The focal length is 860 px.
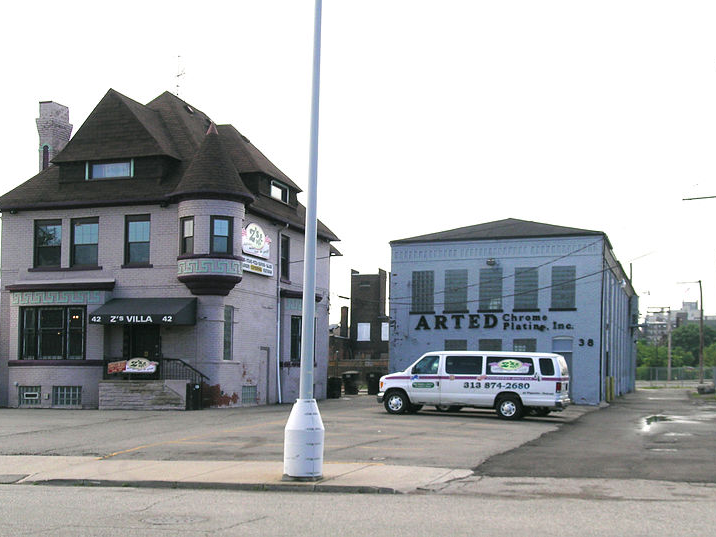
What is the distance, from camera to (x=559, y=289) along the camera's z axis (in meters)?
39.4

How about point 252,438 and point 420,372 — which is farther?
point 420,372

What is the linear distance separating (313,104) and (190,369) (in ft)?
59.7

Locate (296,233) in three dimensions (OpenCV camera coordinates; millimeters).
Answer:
(-2603, -1482, 36419)

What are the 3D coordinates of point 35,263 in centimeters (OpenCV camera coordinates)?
(-1190, -18, 3179)

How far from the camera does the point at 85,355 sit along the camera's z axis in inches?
1200

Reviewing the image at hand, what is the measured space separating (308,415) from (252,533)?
3.57 metres

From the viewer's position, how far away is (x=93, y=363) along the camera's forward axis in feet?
99.2

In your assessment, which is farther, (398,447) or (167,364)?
(167,364)

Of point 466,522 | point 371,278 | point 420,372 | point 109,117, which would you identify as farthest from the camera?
point 371,278

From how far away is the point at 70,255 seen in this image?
103ft

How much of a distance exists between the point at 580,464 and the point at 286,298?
70.1ft

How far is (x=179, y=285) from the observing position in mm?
30155

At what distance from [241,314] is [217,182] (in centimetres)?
504

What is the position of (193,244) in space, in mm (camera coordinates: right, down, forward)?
(-5653, -825, 29574)

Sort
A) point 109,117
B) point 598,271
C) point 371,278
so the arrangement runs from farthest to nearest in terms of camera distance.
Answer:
point 371,278, point 598,271, point 109,117

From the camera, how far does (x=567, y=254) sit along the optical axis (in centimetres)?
3955

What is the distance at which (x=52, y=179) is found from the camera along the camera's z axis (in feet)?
107

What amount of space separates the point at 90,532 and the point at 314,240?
220 inches

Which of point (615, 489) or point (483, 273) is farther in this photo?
point (483, 273)

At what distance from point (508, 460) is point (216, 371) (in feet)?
52.4

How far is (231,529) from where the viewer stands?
8.94 m

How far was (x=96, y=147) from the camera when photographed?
31.7 metres
